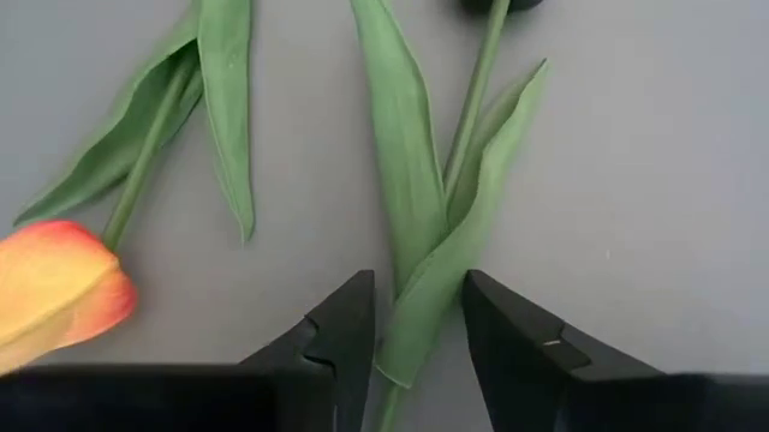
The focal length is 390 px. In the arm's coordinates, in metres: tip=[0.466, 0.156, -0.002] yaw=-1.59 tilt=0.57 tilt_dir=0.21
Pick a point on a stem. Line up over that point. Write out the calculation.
Stem: at (462, 142)
Spot straight below the gripper: (423, 283)
Offset right in the picture ≈ 0.012 m
Offset up in the picture ≈ 0.041 m
Picture right, in the arm's axes = (cos(yaw), sin(yaw)) = (cos(-1.59), sin(-1.59)) = (-0.019, -1.000)
Picture up, in the arm's axes = (-sin(yaw), cos(yaw)) = (1.000, -0.019)
Move = offset right × picture right + offset up × picture up = 0.012 × (-0.019, -1.000) + 0.041 × (1.000, -0.019) = (0.041, -0.013) m
Target = tip + move = (0.466, 0.156) + (0.041, -0.013) = (0.507, 0.143) m
Length of the move = √(0.041² + (-0.013)²) = 0.043 m
Lined up before moving (within 0.02 m)? 0.043 ≥ 0.02, so no
